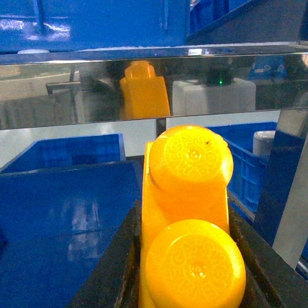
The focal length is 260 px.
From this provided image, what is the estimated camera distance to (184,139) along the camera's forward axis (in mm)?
77

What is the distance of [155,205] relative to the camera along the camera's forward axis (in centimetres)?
7.9

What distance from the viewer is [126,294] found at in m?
0.072

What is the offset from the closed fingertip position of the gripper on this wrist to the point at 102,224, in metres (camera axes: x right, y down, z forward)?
(-0.133, 0.144, 0.516)

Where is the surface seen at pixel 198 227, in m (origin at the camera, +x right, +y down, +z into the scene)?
(0.012, 0.020, 0.068)

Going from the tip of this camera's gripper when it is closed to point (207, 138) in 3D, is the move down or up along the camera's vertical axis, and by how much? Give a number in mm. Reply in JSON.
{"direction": "up", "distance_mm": 30}

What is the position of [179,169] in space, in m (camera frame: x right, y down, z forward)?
(0.007, 0.004, 0.073)

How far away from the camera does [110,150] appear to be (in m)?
1.009

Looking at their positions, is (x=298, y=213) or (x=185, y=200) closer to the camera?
(x=185, y=200)

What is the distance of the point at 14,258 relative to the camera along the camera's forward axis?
546 millimetres

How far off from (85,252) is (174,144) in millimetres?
545

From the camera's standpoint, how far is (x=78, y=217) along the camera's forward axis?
23.73 inches

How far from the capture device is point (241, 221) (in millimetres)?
82

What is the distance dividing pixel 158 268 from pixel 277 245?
223mm

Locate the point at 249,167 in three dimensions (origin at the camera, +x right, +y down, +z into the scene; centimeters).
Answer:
(26.0, 3.8, 69.9)

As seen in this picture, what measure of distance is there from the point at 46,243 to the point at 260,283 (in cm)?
60.8

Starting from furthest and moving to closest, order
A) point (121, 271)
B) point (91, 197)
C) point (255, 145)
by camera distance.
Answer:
point (255, 145)
point (91, 197)
point (121, 271)

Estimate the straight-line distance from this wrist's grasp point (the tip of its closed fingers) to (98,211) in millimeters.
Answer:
537

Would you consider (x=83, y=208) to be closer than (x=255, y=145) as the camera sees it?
Yes

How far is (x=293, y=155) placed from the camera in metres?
0.201

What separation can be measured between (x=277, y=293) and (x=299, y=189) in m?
0.173

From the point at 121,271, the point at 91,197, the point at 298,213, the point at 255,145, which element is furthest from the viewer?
the point at 255,145

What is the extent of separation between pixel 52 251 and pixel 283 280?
59.0cm

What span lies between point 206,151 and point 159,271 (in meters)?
0.035

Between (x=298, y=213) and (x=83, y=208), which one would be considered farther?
(x=83, y=208)

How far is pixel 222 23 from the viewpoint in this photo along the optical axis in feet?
1.225

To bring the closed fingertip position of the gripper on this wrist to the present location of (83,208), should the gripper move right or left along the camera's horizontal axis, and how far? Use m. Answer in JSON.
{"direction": "left", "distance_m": 0.175}
